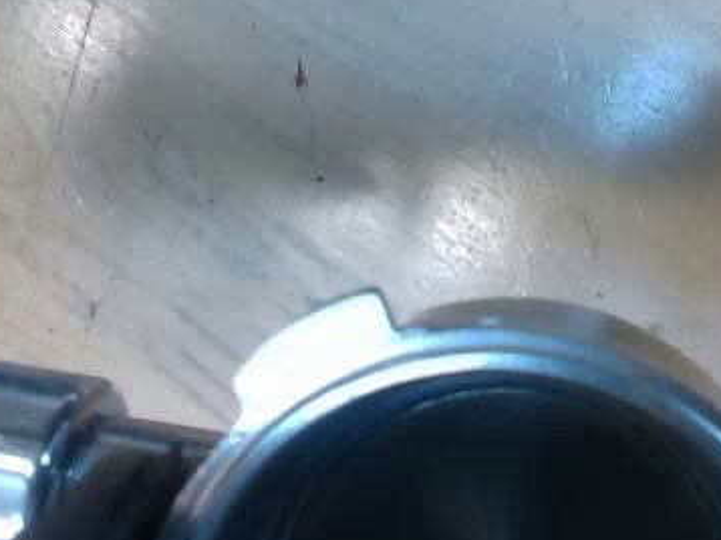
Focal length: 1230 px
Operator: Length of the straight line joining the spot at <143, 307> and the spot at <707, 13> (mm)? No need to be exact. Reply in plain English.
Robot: Somewhere around 153mm.
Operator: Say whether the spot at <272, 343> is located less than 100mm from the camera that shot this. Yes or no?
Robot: No.
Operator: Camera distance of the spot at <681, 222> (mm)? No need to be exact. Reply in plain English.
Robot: I'd estimate 260mm.
